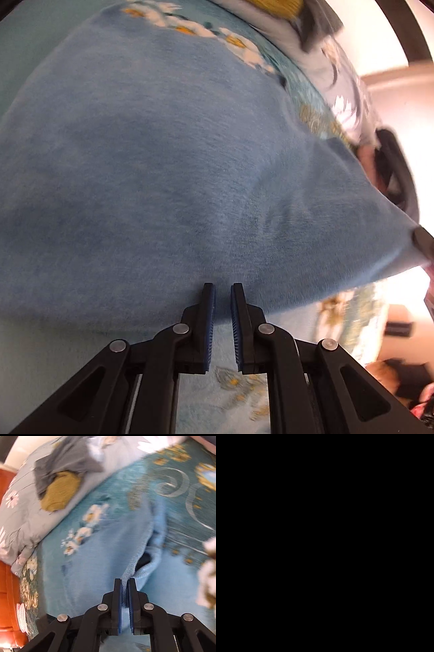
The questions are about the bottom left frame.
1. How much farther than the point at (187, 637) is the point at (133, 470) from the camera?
24.7 centimeters more distance.
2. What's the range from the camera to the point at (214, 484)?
15.9 centimeters from the camera.
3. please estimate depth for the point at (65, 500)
38.4 centimeters from the camera.
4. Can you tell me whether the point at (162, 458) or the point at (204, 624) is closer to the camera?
It looks like the point at (204, 624) is nearer.
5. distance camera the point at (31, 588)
I'd estimate 60.9 centimeters.
